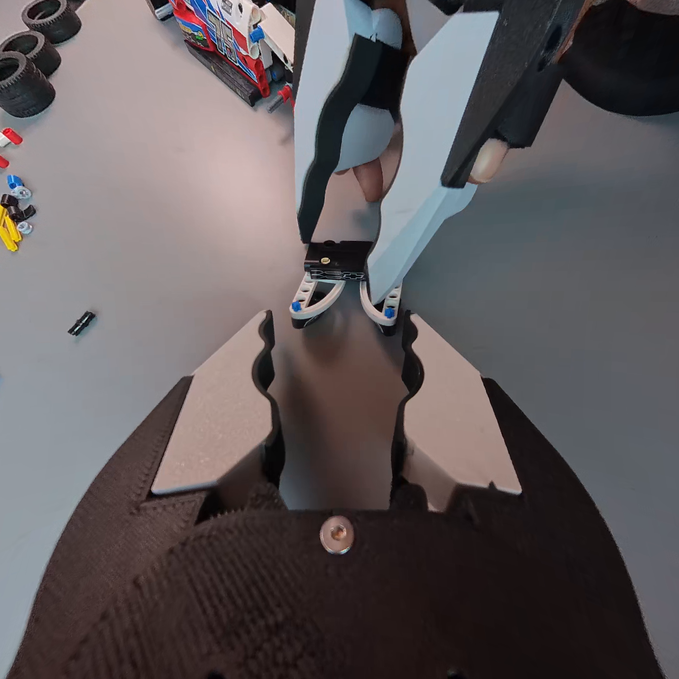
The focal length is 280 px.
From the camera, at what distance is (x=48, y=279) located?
0.186 m

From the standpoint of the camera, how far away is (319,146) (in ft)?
0.433

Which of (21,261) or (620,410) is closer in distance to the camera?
(620,410)

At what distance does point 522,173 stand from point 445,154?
132 millimetres

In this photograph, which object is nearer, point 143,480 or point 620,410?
point 143,480

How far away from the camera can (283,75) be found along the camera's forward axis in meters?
0.221

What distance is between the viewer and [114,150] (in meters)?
0.217

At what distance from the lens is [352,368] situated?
0.155 m

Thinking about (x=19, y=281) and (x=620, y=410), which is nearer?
(x=620, y=410)

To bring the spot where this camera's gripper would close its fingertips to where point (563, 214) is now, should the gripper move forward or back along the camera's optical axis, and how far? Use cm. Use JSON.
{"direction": "forward", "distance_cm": 2.0}

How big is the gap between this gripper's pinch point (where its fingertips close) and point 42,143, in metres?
0.283

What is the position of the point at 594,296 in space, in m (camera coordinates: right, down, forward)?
(0.140, -0.023, 0.156)

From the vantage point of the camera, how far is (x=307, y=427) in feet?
0.483

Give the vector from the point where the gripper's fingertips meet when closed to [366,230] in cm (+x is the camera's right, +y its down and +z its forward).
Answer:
(1.7, -5.5, 2.8)

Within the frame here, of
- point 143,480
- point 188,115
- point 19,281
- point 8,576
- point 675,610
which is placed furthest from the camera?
point 188,115

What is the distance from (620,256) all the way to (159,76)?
1.198 ft

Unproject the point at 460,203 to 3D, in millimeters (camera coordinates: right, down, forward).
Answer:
(58, -65, 136)

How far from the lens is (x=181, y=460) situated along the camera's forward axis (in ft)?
0.217

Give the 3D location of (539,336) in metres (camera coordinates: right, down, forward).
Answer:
(0.107, -0.001, 0.152)

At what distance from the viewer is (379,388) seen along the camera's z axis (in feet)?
0.494

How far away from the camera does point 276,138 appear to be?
209 millimetres

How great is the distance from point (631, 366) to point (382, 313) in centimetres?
12.8

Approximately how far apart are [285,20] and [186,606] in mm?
279

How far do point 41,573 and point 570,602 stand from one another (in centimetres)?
21.1

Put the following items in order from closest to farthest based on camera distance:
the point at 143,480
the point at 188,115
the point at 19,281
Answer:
the point at 143,480
the point at 19,281
the point at 188,115

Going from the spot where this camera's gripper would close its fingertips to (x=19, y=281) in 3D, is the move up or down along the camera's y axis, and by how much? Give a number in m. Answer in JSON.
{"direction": "up", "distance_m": 0.024}

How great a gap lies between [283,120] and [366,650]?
10.84 inches
